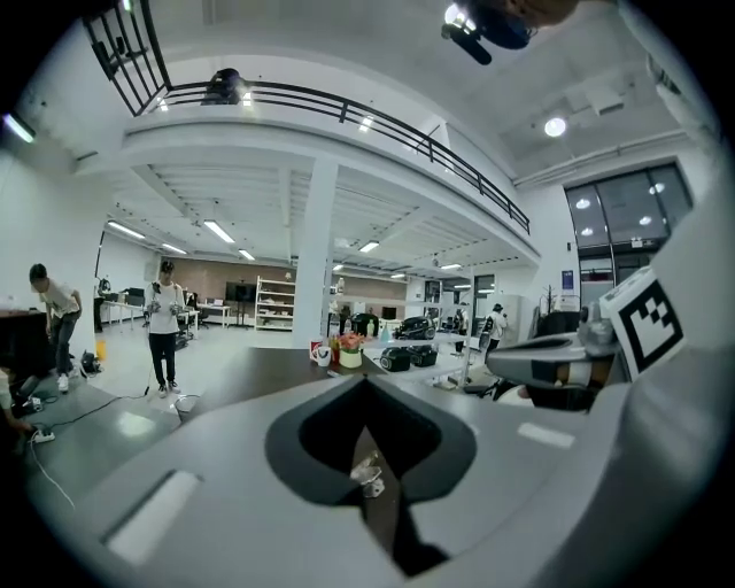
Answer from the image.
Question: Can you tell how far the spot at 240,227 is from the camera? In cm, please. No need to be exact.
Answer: 304 cm

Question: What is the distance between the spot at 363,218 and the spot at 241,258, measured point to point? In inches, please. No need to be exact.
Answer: 155 in

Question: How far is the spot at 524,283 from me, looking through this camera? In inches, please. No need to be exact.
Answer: 139 in

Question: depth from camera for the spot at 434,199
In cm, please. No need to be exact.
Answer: 166 cm

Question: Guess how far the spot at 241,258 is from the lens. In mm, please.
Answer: 4433 mm

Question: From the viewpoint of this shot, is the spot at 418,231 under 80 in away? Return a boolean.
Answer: false

